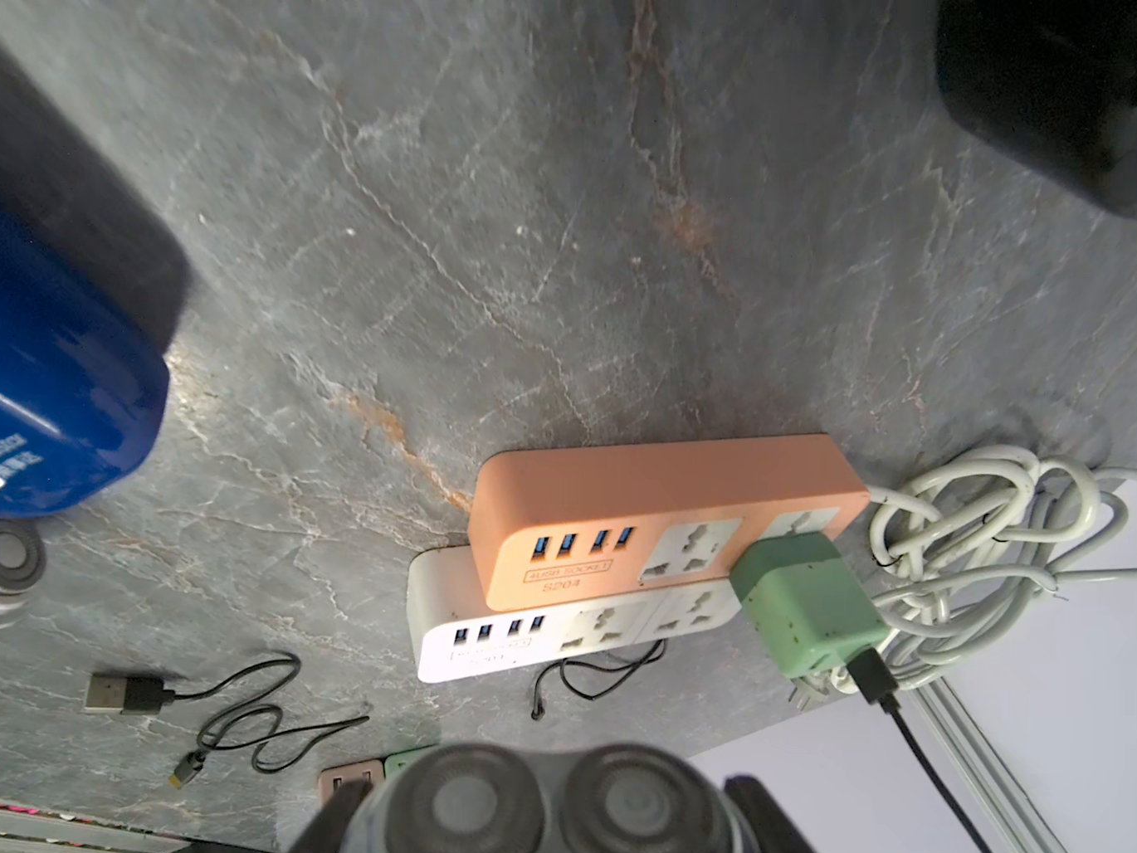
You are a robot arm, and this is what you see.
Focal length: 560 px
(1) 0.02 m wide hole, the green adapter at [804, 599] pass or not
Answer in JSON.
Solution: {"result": false}
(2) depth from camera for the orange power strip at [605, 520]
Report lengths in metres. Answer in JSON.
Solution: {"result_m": 0.182}
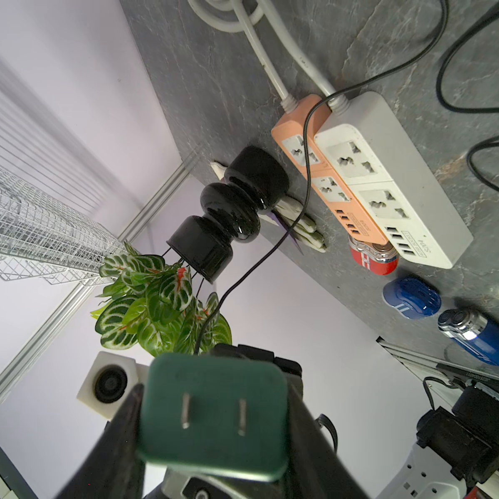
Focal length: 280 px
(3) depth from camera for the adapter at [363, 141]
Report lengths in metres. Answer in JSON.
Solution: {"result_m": 0.203}
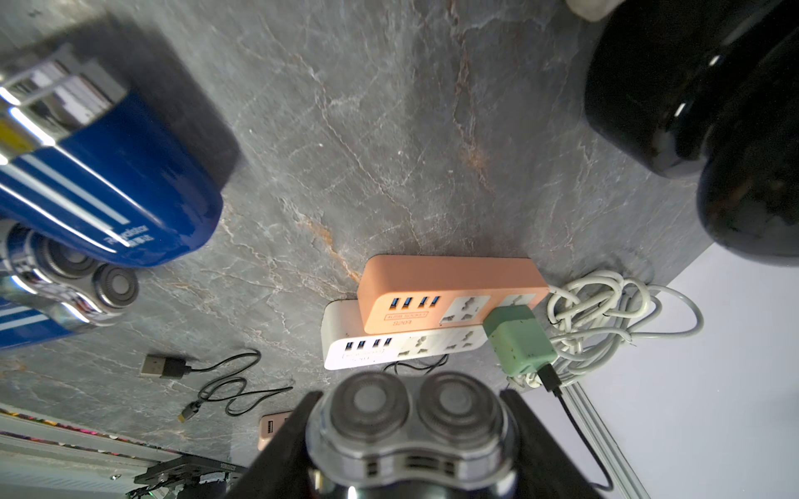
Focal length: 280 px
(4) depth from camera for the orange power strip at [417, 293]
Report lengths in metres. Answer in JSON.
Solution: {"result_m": 0.185}
